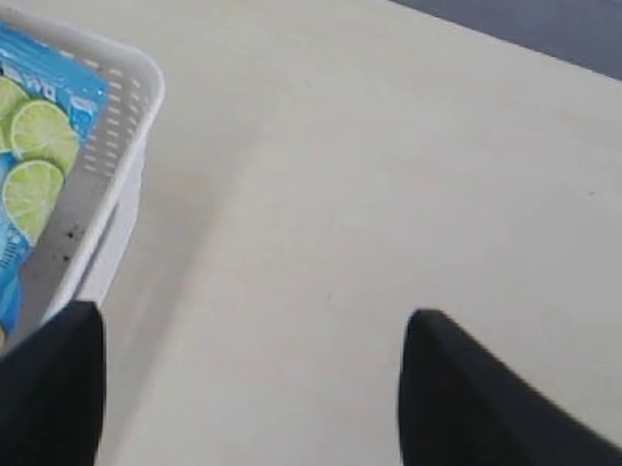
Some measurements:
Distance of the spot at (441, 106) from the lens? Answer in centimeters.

40.0

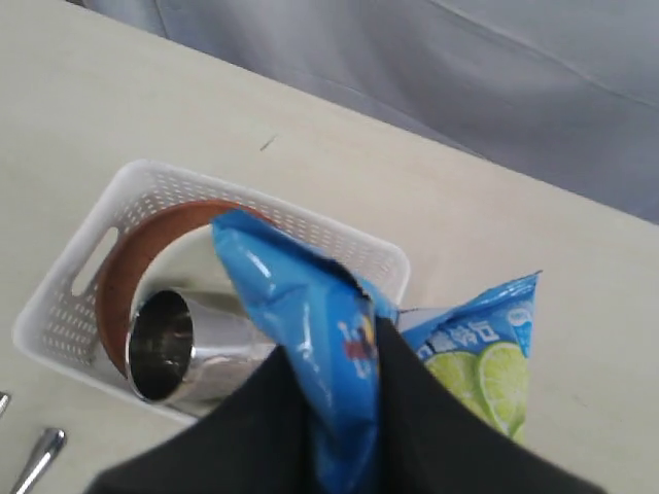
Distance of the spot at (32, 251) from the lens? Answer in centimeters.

42.0

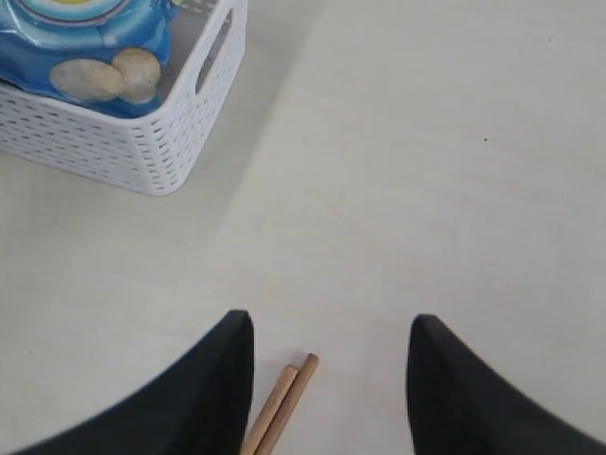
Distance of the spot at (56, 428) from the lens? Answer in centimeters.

25.8

